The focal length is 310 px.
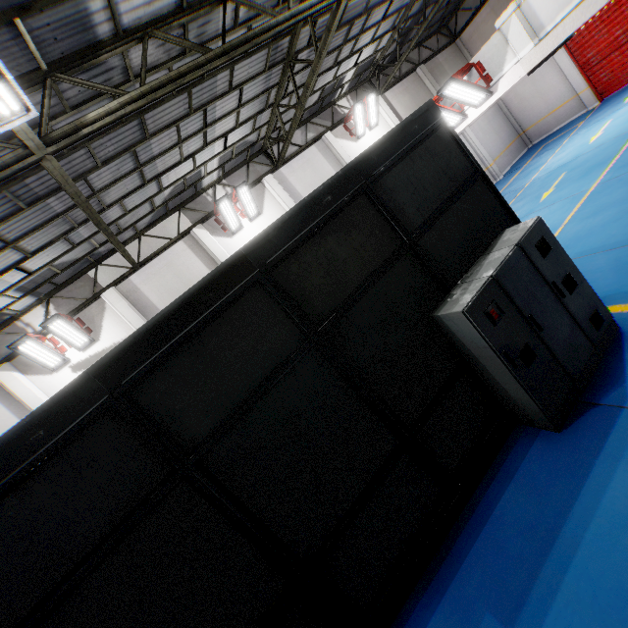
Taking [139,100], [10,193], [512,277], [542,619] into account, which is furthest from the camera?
[10,193]

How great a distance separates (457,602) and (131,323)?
39.7 feet

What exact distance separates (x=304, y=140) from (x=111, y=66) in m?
10.5

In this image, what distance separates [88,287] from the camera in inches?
459

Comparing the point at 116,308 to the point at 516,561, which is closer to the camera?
the point at 516,561

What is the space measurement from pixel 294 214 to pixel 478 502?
14.8 feet

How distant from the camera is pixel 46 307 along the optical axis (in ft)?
36.4

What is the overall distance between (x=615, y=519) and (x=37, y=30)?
970 centimetres

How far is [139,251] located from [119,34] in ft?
26.0

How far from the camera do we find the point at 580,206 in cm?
890

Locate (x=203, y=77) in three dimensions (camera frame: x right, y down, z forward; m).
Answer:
(-2.80, -6.02, 7.97)

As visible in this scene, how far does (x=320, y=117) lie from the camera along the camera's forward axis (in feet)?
51.4

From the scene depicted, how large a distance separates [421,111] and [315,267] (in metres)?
3.13

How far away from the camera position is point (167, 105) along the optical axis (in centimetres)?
795

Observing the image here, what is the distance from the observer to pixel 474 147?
18578mm

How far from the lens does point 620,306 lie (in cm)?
513

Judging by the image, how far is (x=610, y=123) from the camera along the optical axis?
42.0 feet

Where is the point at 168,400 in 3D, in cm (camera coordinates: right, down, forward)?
(-155, 92, 333)

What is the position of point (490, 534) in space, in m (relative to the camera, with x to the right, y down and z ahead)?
(2.13, 2.67, 3.80)

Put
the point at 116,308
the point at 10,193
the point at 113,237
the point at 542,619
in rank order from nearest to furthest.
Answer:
the point at 542,619, the point at 10,193, the point at 113,237, the point at 116,308

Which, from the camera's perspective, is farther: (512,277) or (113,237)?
(113,237)

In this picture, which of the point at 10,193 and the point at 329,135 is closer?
the point at 10,193

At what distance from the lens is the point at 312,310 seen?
13.0ft
